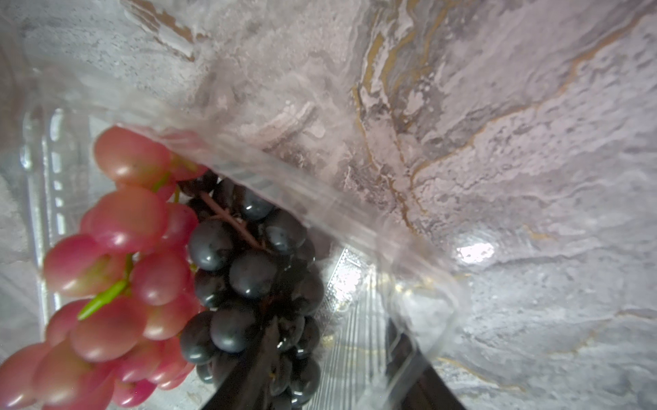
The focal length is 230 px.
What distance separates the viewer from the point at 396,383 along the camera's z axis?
0.067 m

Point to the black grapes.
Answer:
[245, 273]

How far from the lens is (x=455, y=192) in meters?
0.095

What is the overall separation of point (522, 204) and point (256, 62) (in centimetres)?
12.3

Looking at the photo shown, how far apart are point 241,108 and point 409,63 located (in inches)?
2.99

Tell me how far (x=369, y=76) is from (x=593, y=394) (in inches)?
6.49

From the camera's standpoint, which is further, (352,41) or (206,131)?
(206,131)

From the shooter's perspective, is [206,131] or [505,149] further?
[206,131]

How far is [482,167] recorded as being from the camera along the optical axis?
90 millimetres

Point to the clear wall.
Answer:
(348, 284)

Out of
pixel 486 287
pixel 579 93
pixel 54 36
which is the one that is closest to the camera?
pixel 579 93

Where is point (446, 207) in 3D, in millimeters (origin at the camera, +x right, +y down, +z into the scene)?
(50, 2, 98)

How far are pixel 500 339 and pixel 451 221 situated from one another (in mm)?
60

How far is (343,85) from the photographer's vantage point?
95 millimetres

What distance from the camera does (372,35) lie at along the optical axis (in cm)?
8.8

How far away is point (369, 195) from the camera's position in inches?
4.15

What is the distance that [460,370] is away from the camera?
0.388 ft

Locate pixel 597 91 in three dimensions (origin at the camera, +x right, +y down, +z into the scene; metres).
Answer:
(0.088, -0.034, 0.076)

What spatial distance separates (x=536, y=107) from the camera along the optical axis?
8.1 cm
